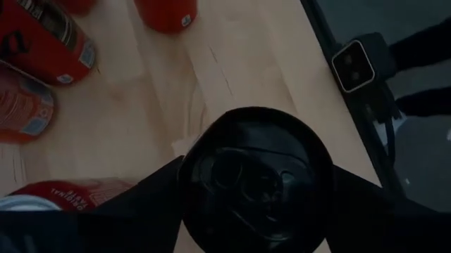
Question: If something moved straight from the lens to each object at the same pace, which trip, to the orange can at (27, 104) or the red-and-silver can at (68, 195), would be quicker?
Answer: the red-and-silver can

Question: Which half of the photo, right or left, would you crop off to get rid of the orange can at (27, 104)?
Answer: left

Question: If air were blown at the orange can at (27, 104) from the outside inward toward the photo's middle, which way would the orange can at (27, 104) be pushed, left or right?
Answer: right

